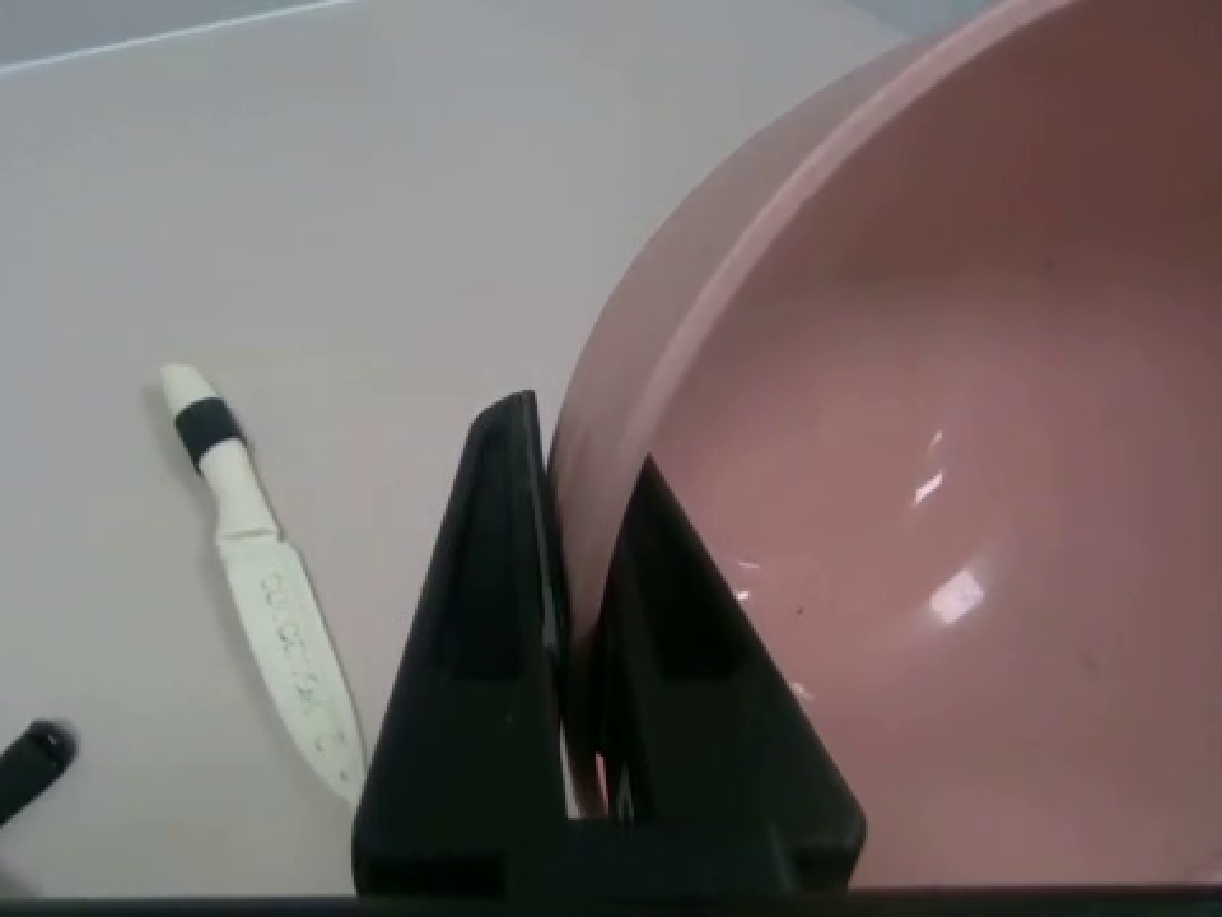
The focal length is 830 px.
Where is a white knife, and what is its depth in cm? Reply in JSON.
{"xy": [260, 592], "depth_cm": 29.2}
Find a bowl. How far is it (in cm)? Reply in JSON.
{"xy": [955, 434], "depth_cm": 14.7}
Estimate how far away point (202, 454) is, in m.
0.329
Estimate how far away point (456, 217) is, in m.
0.476
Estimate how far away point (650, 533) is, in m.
0.088
